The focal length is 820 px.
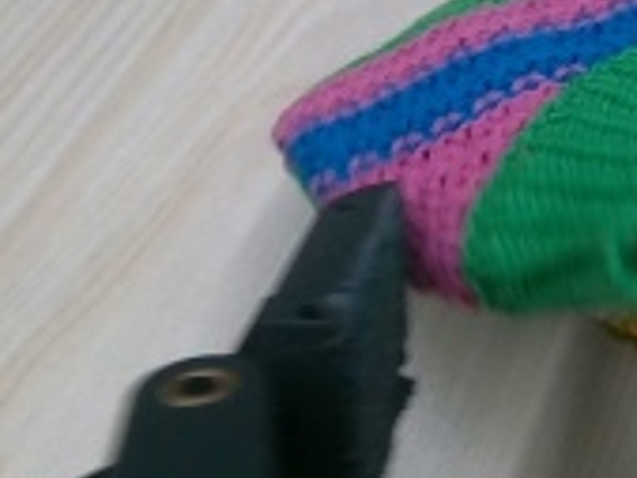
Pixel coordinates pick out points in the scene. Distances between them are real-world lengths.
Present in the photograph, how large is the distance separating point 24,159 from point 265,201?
0.192ft

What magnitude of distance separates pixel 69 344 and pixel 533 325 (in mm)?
90

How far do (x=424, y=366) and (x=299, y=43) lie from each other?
0.283 feet

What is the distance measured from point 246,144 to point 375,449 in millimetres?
112

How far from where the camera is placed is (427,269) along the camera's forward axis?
0.104 meters

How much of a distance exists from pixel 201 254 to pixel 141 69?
55 millimetres

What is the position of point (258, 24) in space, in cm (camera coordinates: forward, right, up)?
(20.3, -1.4, 5.2)

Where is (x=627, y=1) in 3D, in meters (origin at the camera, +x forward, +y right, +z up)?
(0.099, 0.040, 0.031)

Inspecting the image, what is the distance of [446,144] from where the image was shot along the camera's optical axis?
0.104 meters

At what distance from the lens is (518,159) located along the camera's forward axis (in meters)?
0.094

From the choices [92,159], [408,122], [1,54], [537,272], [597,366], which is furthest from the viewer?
[1,54]

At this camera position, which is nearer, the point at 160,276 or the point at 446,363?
the point at 446,363

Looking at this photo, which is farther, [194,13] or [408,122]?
[194,13]

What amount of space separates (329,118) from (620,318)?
0.064 metres

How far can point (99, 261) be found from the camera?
0.181m

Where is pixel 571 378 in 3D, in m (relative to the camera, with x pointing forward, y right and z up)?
(0.143, 0.045, -0.025)

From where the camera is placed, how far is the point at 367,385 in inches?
3.19

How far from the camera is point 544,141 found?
9.2 centimetres

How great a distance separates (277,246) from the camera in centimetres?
17.2

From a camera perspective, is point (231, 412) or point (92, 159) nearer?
point (231, 412)

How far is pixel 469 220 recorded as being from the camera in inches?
3.76

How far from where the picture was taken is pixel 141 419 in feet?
0.224

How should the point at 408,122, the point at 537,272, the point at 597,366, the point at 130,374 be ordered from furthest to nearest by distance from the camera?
1. the point at 130,374
2. the point at 597,366
3. the point at 408,122
4. the point at 537,272
